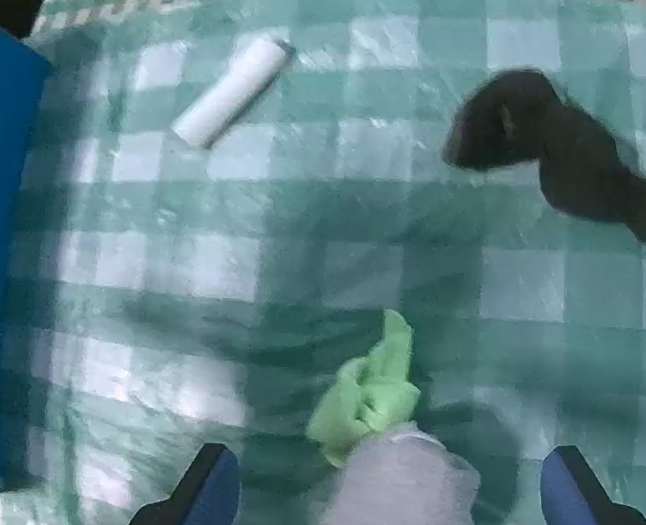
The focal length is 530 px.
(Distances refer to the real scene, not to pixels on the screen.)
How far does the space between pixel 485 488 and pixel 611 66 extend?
203mm

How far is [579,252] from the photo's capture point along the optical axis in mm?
205

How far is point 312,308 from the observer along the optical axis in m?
0.239

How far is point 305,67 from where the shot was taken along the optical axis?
266mm

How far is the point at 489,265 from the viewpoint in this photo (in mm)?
217

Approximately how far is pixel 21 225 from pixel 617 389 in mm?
359

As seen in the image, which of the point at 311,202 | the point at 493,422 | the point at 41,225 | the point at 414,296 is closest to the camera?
the point at 493,422

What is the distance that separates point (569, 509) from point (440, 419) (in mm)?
123

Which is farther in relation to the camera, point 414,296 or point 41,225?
point 41,225

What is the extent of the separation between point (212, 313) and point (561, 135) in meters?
0.177

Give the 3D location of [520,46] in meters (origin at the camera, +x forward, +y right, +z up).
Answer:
(0.231, 0.092, 0.108)

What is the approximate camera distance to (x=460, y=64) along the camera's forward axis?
0.239 meters

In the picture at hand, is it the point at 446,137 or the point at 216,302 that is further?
the point at 216,302

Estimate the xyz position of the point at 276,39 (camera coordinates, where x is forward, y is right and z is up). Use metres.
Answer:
(0.274, -0.028, 0.123)

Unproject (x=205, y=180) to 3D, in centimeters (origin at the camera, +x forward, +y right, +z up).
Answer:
(27.2, -6.2, 4.3)

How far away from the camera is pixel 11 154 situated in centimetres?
31.6

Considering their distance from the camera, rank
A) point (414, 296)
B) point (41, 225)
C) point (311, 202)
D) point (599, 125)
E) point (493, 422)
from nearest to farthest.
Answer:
point (599, 125) < point (493, 422) < point (414, 296) < point (311, 202) < point (41, 225)

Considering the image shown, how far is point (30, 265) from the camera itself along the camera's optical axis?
0.308 m

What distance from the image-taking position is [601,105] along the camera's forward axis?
0.213m

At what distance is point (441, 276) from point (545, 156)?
6.7 cm

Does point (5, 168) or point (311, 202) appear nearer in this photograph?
point (311, 202)

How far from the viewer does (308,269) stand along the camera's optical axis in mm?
243

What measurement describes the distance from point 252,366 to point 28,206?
204 millimetres
